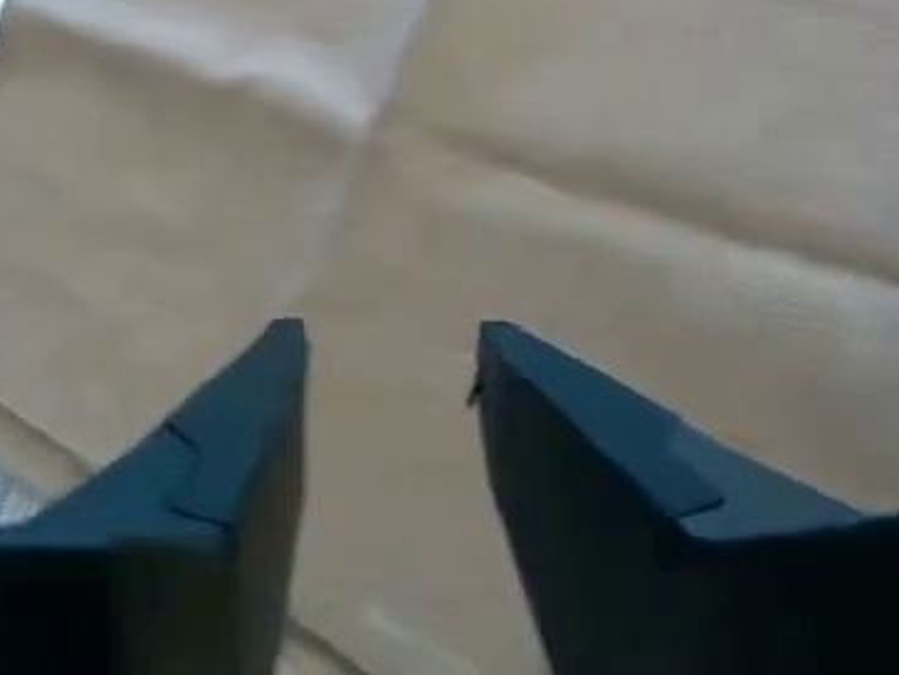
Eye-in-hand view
The gripper is lined up with the cloth located at [742, 154] once it moves seventy-four millimetres to the right and eleven millimetres up.
